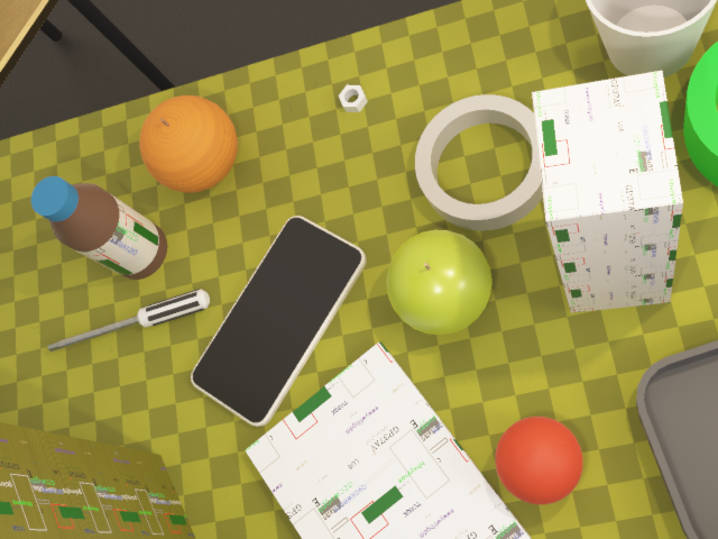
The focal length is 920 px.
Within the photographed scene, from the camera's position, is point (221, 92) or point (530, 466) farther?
point (221, 92)

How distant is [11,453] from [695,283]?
1.493 ft

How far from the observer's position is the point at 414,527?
2.070 feet

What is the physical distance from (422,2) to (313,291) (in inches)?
51.00

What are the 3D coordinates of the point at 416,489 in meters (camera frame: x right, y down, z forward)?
(0.040, 0.153, 0.638)

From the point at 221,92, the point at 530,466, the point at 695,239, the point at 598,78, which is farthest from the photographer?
the point at 221,92

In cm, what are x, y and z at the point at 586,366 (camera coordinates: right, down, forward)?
(15.8, 6.8, 64.0)

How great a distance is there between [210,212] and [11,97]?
1.535 meters

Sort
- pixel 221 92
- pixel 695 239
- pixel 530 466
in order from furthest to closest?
pixel 221 92, pixel 695 239, pixel 530 466

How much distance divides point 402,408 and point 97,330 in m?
0.264

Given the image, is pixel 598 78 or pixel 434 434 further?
pixel 598 78

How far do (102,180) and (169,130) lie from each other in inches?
4.92

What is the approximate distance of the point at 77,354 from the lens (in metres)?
0.758

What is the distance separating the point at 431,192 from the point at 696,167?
190mm

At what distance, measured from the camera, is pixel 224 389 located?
703mm

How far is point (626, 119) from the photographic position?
0.474m

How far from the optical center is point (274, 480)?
0.669m

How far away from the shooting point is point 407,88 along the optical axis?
74.2cm

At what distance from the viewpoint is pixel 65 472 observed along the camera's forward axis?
56.6cm

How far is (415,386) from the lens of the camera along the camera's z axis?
0.669m

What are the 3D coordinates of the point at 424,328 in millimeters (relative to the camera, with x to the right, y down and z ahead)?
(45, 41, 636)

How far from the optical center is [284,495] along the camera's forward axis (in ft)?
2.176
